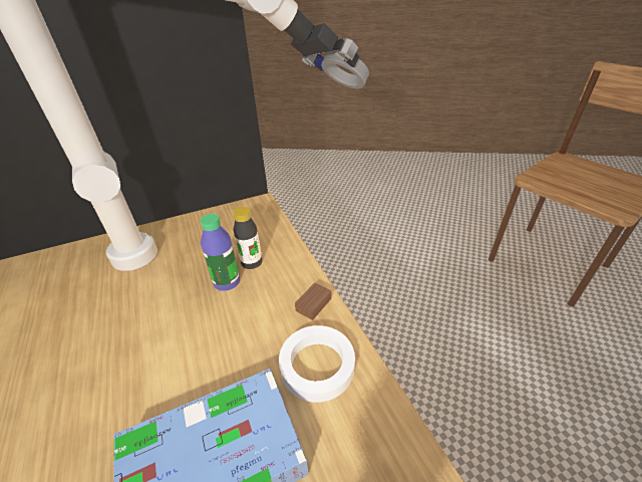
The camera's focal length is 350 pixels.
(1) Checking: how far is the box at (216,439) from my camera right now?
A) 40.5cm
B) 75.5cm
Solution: A)
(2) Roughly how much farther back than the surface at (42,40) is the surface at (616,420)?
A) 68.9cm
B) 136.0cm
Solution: A)
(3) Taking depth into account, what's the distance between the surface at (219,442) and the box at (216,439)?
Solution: 0.5cm
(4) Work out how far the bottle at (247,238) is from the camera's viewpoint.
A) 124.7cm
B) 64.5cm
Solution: B)
